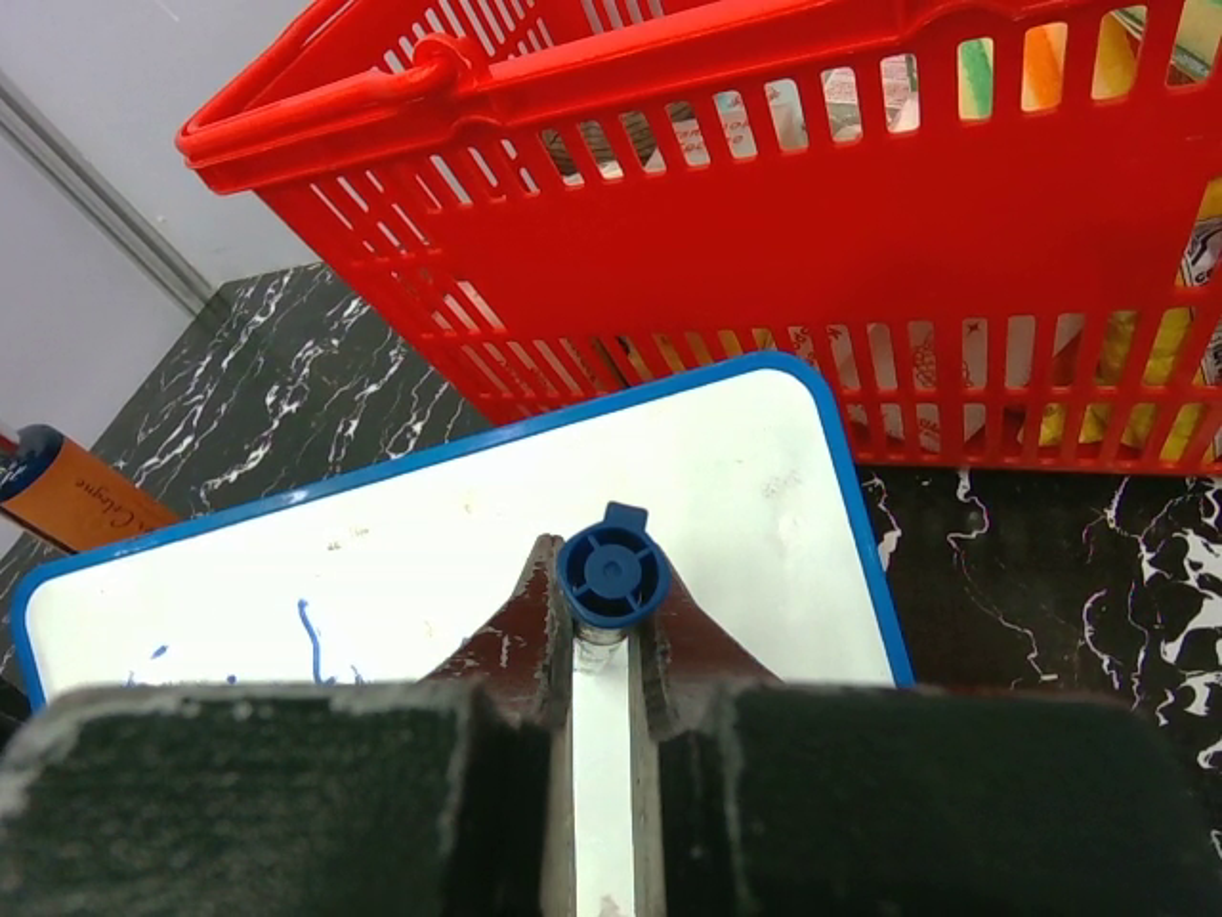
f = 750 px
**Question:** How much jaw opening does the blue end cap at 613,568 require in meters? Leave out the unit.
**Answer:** 0.015

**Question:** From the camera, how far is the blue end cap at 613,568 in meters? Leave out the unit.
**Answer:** 0.102

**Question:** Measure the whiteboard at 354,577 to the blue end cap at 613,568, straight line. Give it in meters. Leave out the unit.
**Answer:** 0.174

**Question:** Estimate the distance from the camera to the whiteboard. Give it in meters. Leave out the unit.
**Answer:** 0.251

